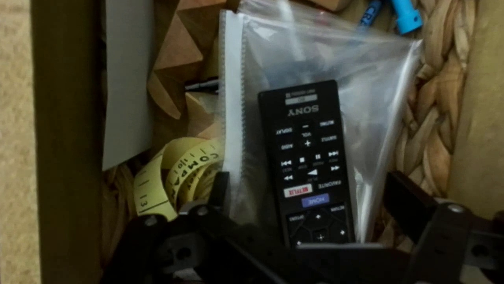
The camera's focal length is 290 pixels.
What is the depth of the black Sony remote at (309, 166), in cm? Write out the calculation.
True span ≈ 4.3 cm
Endpoints: (269, 172), (346, 161)
Span in the image = √((346 - 269)² + (172 - 161)²) = 78 px
Distance = focal length · true span / span in the image = 290 · 4.3 / 78 = 16.0 cm
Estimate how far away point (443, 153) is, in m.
0.151
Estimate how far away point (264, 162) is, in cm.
16.7
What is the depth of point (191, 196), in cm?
14.7
